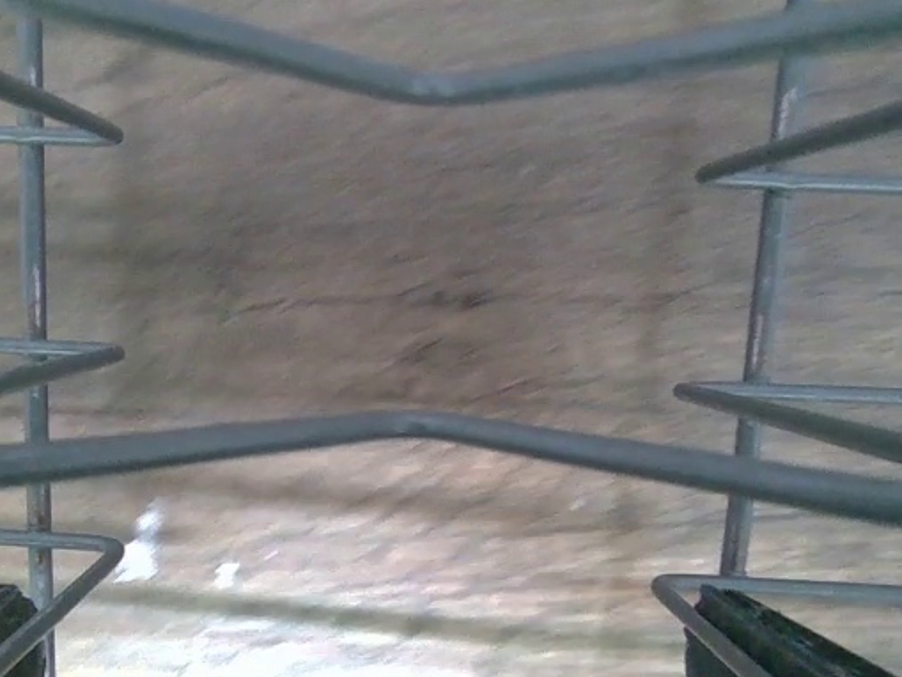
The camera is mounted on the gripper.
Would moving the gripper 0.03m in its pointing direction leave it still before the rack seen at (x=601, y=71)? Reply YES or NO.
YES
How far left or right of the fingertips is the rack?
0.039m right
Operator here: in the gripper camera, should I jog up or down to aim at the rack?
up
